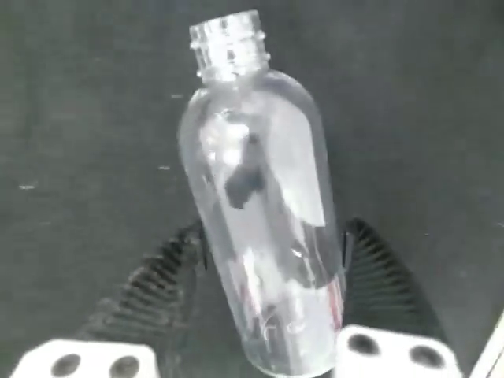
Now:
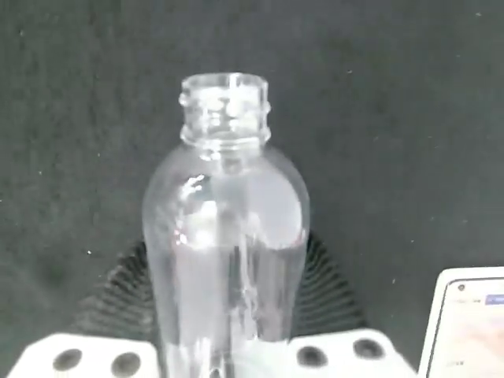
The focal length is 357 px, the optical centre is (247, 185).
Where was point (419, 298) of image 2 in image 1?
[486, 315]
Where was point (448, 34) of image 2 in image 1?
out of view
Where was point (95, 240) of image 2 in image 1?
[44, 172]
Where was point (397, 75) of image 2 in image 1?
out of view
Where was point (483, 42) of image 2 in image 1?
out of view
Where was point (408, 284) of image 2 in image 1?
[477, 295]
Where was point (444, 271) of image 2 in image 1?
out of view
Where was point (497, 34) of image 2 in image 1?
out of view
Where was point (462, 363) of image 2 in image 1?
out of view
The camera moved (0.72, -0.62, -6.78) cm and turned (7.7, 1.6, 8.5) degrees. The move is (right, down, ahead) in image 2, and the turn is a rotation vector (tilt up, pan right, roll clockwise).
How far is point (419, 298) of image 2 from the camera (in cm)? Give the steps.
In image 1: (486, 315)
Lens distortion: small
Corrected for the turn = (486, 315) rotated by (-7.7, -1.6, -8.5) degrees = (505, 331)
Parallax in x = 505 - 419 = 86 px
Pixels from centre = 505 - 247 = 258 px
Depth = (focal length · move right - pixels from centre · move ahead) / parallax = (357 · 0.72 - 258 · (-6.78)) / 86 = (257.04 - (-1749.24)) / 86 = 2006.28 / 86 = 23.3 cm
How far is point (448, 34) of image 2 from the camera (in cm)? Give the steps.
In image 1: out of view, so can't triangulate
Depth ≈ 20.1 cm
